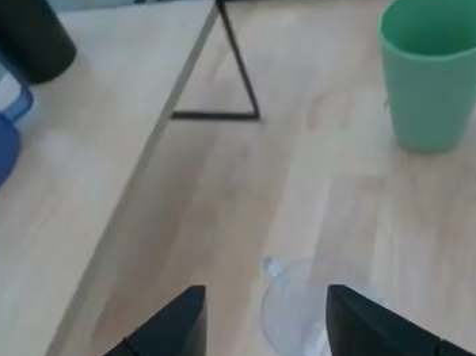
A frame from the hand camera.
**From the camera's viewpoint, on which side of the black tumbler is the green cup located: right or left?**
right

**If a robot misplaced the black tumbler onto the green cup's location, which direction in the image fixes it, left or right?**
left

